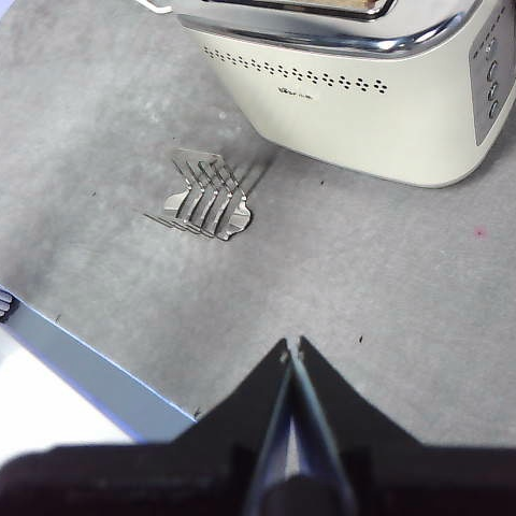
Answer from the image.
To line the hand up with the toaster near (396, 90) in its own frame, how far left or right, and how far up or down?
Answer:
Right 6.7 centimeters, up 5.8 centimeters.
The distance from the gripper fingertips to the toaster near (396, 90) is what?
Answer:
About 24.8 centimeters.
